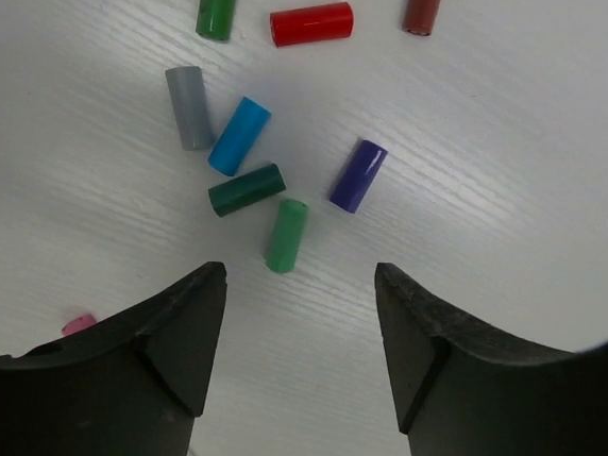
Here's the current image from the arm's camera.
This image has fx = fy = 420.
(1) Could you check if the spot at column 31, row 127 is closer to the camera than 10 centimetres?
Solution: No
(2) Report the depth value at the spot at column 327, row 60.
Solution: 16.5 centimetres
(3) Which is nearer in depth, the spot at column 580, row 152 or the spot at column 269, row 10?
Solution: The spot at column 269, row 10
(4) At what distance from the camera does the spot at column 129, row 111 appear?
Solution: 16.0 centimetres
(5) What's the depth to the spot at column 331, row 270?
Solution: 19.1 centimetres
